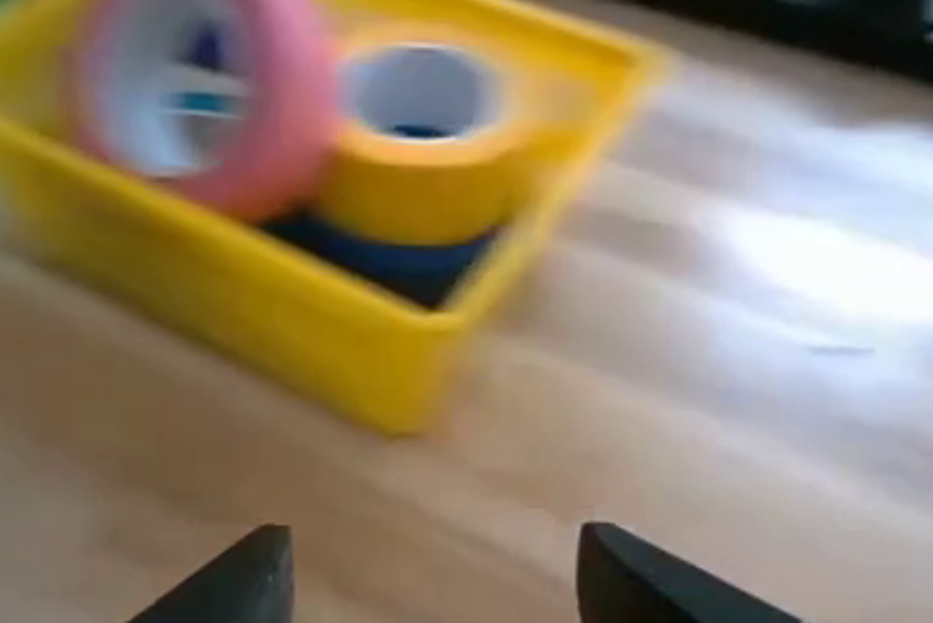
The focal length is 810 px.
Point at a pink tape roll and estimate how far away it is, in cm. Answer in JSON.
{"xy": [163, 3], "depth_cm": 17.8}
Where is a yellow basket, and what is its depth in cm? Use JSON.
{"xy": [351, 344], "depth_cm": 17.3}
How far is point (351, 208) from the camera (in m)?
0.193
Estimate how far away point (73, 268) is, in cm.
23.5
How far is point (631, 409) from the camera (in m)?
0.213
